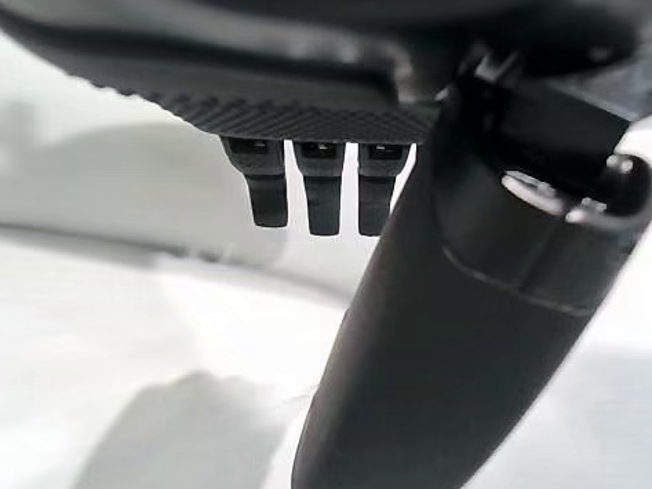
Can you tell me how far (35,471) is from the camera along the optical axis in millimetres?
210

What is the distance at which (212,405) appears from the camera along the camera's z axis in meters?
0.279

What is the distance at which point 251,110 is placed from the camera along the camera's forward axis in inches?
2.63

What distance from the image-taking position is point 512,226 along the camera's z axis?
1.85 inches

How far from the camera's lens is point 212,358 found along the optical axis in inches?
11.72

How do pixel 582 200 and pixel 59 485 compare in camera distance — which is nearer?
pixel 582 200

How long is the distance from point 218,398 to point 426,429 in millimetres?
248

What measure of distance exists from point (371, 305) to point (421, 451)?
2.8 cm

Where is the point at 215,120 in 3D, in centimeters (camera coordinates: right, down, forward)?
(-1.7, -2.0, 7.1)

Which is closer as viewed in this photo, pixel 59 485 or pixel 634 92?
pixel 634 92

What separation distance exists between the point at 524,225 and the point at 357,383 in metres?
0.036

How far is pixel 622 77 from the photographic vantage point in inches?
1.90

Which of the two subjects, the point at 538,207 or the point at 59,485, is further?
the point at 59,485

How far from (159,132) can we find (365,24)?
0.232 metres

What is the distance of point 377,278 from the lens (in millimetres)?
62

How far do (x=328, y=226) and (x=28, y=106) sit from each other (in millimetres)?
171

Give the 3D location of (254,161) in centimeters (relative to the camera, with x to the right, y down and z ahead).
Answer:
(-2.4, -2.8, 14.8)

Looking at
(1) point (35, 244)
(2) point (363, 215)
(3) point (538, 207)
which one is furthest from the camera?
(1) point (35, 244)

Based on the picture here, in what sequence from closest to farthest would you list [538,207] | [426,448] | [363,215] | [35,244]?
[538,207] < [426,448] < [363,215] < [35,244]

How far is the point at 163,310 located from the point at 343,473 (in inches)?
9.74

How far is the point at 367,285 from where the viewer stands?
0.064 meters

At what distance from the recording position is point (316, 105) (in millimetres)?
64

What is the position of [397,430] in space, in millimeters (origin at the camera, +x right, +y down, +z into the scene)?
(12, 31, 66)
